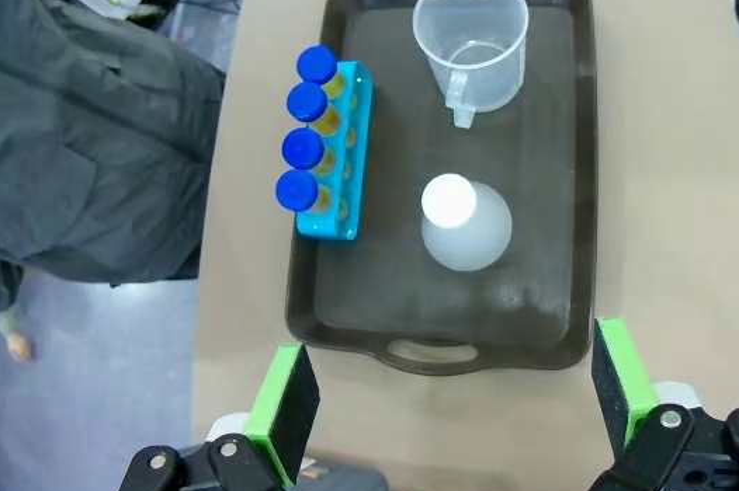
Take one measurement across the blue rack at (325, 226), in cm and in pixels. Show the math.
True span ≈ 17.1 cm
Opposite edges: (325, 237), (349, 62)
Apparent span = √((349 − 325)² + (237 − 62)²) = 177 px
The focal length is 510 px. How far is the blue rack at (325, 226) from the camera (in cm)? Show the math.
Depth = focal length × true span / apparent span = 510 × 17.1 / 177 = 49.3 cm
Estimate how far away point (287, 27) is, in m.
0.576
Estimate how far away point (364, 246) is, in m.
0.502
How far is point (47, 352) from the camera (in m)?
1.659
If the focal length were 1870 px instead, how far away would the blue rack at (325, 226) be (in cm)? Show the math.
Depth = focal length × true span / apparent span = 1870 × 17.1 / 177 = 180.7 cm
